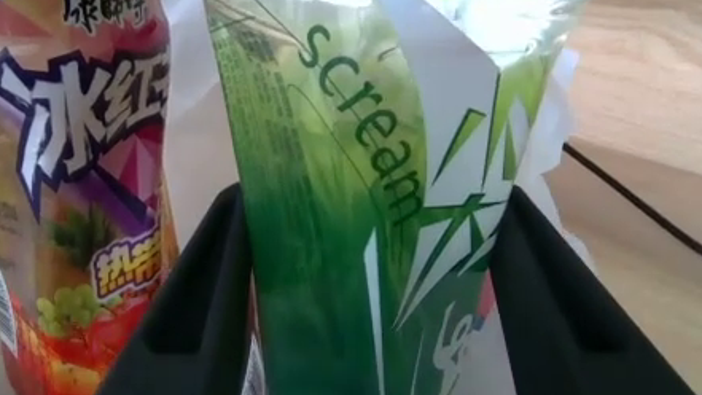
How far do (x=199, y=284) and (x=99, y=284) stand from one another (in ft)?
0.209

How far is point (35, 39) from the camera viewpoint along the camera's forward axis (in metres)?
0.101

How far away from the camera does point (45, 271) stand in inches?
5.17

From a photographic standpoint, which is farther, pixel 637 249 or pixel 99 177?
pixel 637 249

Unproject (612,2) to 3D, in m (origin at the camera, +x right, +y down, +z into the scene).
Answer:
(0.184, -0.138, 0.381)

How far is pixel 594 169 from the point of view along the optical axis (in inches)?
13.36

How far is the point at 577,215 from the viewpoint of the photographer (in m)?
0.315

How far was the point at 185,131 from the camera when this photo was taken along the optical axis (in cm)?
23.2

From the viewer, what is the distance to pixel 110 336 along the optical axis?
0.484 feet

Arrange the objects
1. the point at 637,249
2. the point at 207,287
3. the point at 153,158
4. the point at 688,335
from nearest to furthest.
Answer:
the point at 207,287 → the point at 153,158 → the point at 688,335 → the point at 637,249

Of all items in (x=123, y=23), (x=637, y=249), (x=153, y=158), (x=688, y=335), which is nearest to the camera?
(x=123, y=23)

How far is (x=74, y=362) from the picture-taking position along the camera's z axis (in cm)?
14.7

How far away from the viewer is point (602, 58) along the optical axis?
396mm

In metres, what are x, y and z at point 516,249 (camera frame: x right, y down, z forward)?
(0.031, 0.010, 0.101)

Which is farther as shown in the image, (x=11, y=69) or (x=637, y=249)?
(x=637, y=249)

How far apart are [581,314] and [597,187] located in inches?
11.52

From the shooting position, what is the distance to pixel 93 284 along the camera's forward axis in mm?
139

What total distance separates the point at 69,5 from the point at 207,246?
5.5 centimetres

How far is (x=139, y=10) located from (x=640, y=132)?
38.1 cm

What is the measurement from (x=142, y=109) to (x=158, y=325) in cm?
6.6

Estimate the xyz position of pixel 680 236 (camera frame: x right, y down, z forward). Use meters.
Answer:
(0.185, 0.022, 0.299)

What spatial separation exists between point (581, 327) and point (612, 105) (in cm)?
36.9

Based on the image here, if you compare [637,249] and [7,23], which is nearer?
[7,23]
